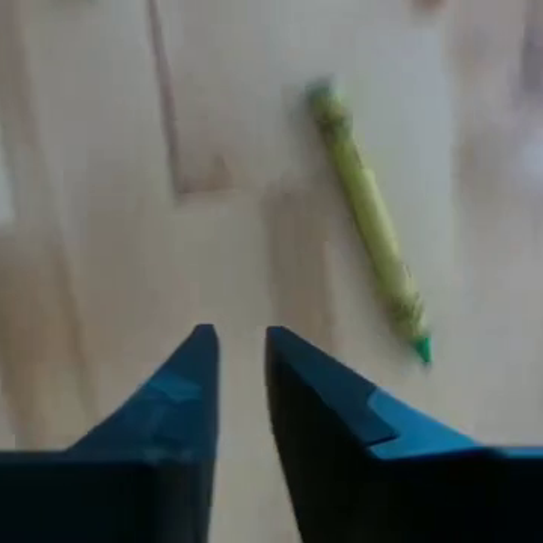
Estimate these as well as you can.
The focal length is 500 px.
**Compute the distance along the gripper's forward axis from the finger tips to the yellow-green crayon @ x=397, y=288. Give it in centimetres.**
roughly 4.8 centimetres

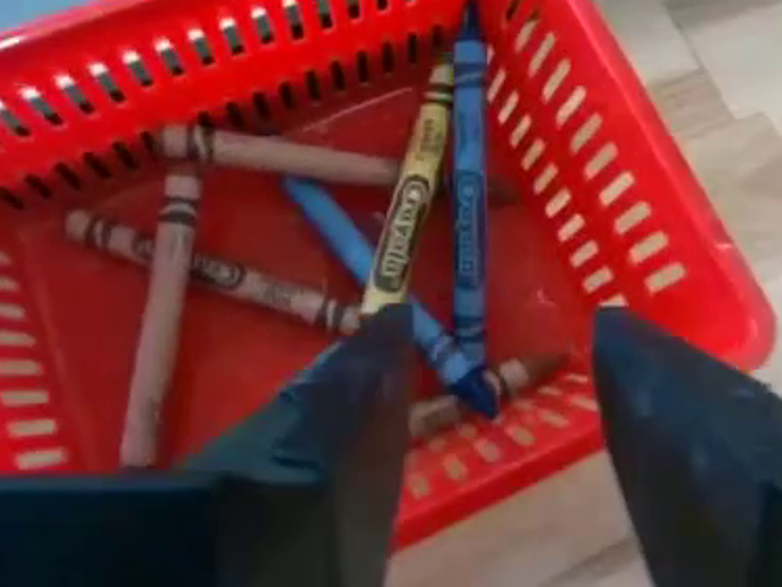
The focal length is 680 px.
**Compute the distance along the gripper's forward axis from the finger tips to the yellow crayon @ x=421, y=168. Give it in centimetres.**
roughly 6.2 centimetres

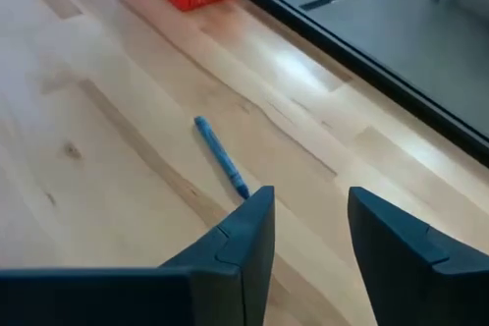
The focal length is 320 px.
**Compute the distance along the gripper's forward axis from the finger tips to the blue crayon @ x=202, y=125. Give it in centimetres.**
roughly 17.3 centimetres

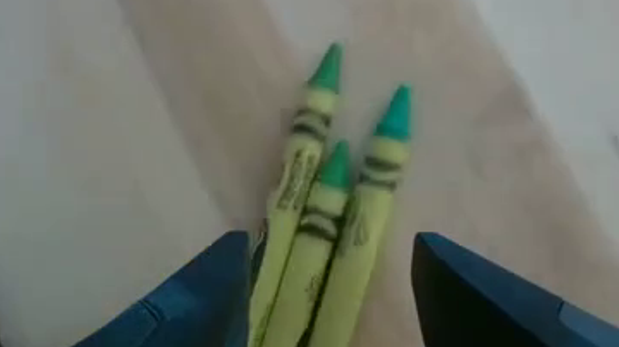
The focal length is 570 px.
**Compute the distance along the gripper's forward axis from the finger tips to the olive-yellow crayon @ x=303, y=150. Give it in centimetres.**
roughly 1.9 centimetres

